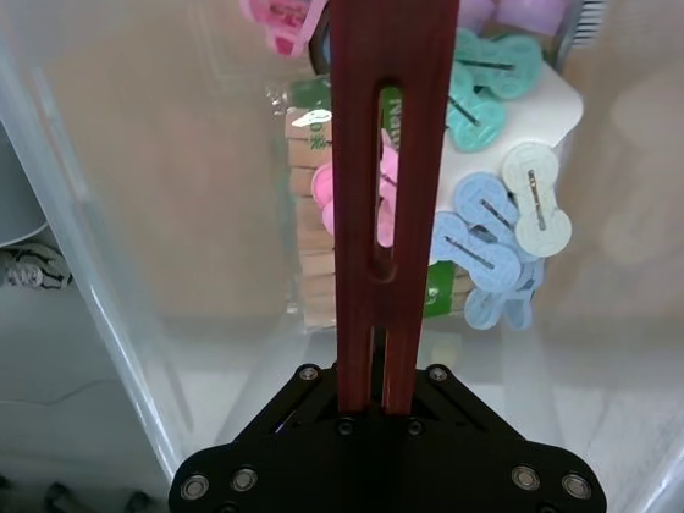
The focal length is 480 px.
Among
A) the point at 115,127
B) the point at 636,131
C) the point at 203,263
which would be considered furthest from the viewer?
the point at 203,263

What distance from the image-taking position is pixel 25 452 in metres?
1.735

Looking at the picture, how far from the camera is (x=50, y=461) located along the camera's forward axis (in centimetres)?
172.8

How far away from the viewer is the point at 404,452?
0.115m

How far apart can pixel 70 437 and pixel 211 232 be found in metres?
1.621

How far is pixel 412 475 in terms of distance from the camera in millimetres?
109

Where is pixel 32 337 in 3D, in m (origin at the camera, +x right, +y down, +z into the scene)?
(-0.888, 0.233, 1.346)

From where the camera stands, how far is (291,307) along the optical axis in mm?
418

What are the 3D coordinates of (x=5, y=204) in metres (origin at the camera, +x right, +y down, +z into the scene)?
(-0.265, -0.041, 0.371)

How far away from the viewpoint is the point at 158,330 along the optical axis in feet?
1.481

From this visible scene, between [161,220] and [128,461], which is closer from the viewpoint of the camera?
[161,220]

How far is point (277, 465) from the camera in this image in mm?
112

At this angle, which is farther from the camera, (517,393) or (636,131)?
(517,393)

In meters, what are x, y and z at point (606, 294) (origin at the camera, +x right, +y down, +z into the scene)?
(0.198, 0.029, 0.358)

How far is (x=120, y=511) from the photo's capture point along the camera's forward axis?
71.04 inches

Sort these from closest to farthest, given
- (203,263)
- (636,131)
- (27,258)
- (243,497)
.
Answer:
(243,497) → (636,131) → (203,263) → (27,258)

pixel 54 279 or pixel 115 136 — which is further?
pixel 54 279

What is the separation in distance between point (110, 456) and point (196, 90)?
1.679 metres

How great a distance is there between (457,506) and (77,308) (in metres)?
1.342

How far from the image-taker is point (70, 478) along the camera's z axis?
1766 millimetres

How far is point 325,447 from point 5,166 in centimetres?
37.2

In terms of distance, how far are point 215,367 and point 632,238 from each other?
0.370 meters

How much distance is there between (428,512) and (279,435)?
41 mm
